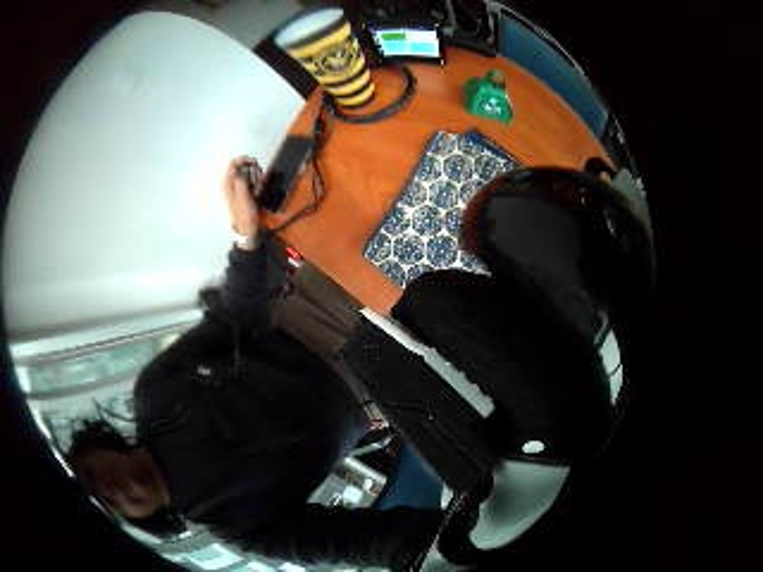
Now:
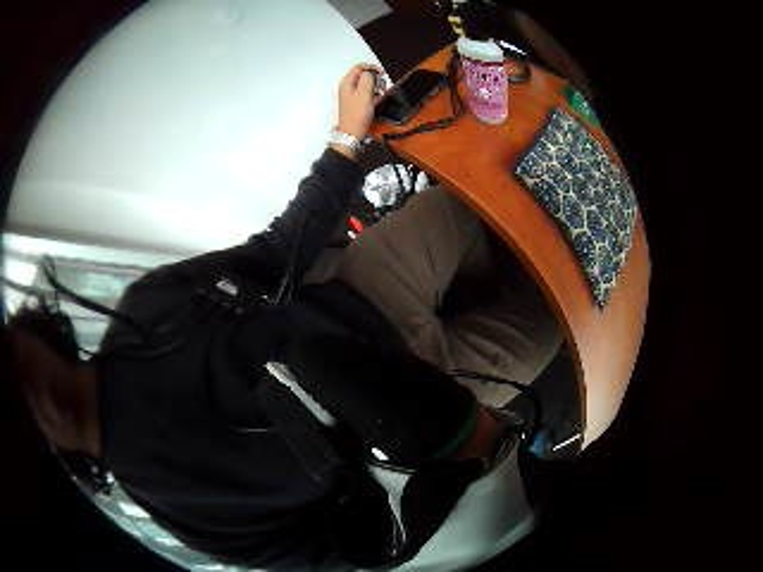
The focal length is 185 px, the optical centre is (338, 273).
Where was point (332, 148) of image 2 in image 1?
[237, 247]
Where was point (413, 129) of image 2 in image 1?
[290, 219]
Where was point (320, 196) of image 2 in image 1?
[244, 283]
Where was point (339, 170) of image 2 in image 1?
[249, 263]
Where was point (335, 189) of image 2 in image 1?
[251, 277]
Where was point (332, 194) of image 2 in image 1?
[251, 280]
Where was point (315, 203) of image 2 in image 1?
[243, 288]
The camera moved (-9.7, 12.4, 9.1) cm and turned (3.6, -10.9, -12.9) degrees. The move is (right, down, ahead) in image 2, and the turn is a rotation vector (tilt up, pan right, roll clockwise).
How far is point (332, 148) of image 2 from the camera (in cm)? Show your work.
Same point in image 1: (237, 247)
Lens distortion: too large to triangulate
Depth ≈ 25.4 cm
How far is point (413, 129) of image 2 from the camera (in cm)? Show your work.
Same point in image 1: (290, 219)
Lens distortion: too large to triangulate
Depth ≈ 19.9 cm
